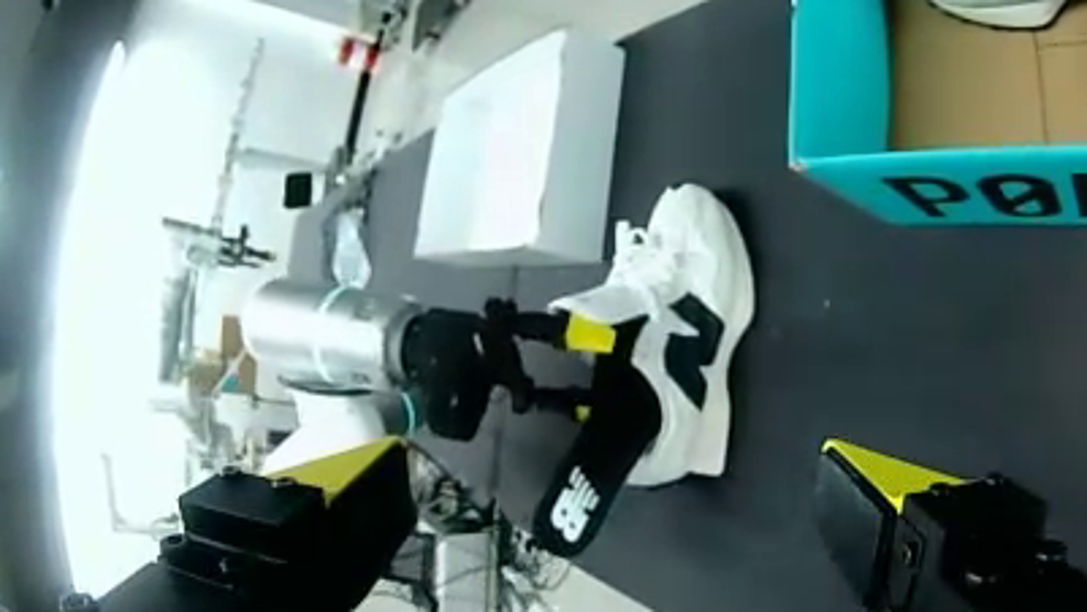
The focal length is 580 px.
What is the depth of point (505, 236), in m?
0.887
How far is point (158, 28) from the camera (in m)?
3.419
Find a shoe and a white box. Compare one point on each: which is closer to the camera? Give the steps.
Shoe: pixel (681, 285), depth ≈ 51.2 cm
White box: pixel (519, 177), depth ≈ 88.1 cm
Depths: 51.2 < 88.1
Closer to the camera: shoe
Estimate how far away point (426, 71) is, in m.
3.727
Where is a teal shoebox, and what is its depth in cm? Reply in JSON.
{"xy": [904, 117], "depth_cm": 42.8}
